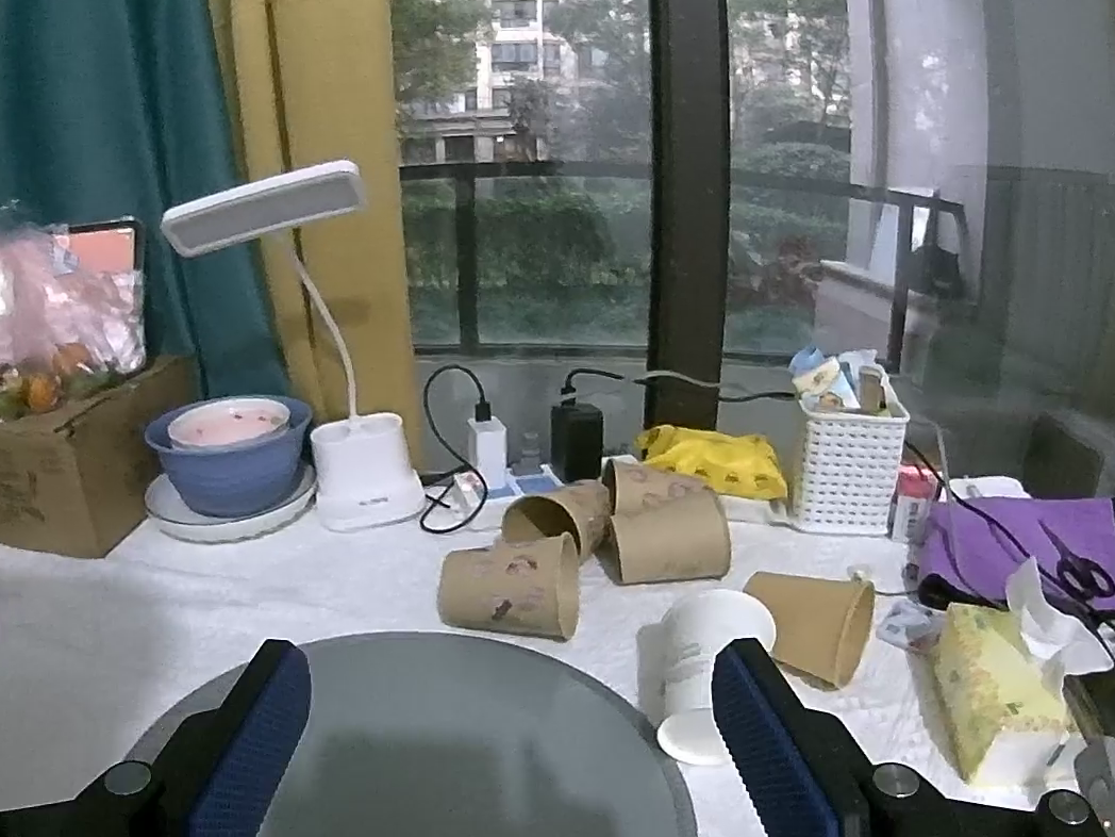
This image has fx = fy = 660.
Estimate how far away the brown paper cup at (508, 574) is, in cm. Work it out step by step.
Actual size ≈ 5.9 cm
Endpoints: (508, 542), (508, 632)
Size in the image = 632 - 542 = 90 px
Distance = focal length · actual size / size in the image = 660 · 5.9 / 90 = 43.3 cm
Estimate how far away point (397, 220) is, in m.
0.558
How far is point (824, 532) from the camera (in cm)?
54.8
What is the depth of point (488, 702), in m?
0.378
